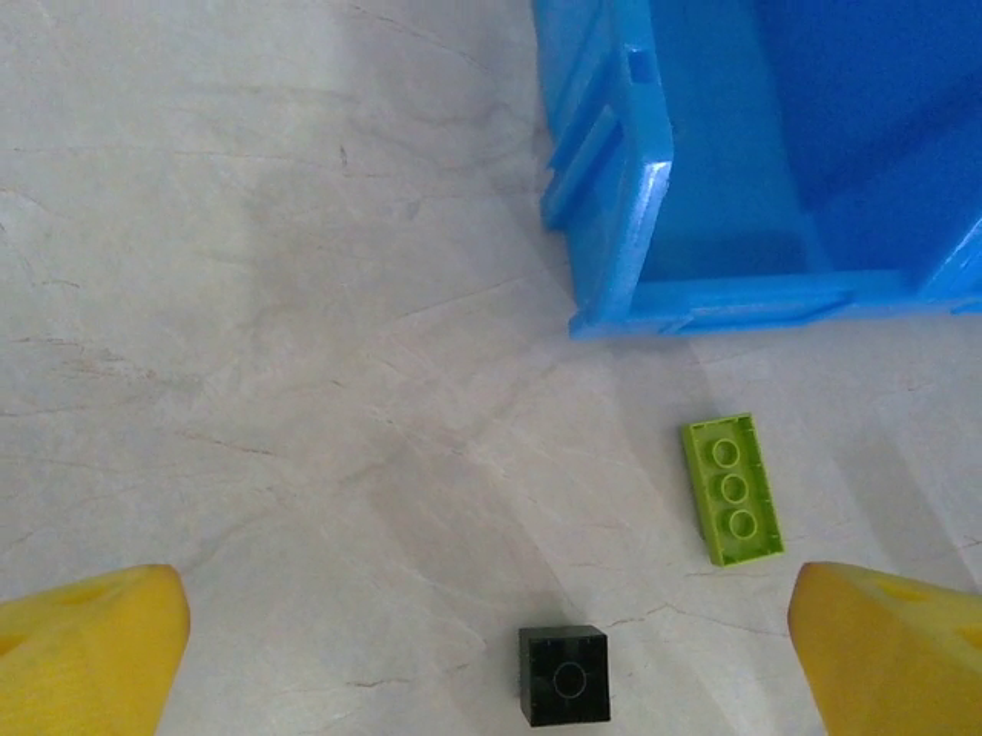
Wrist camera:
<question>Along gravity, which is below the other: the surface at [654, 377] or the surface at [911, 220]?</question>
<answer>surface at [654, 377]</answer>
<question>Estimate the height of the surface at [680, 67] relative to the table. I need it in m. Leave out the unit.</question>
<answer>0.000</answer>
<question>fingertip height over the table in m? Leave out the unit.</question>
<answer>0.168</answer>
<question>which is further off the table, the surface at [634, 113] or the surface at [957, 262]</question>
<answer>surface at [634, 113]</answer>
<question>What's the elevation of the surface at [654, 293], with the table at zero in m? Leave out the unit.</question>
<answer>0.052</answer>
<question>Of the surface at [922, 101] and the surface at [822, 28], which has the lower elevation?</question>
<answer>surface at [822, 28]</answer>
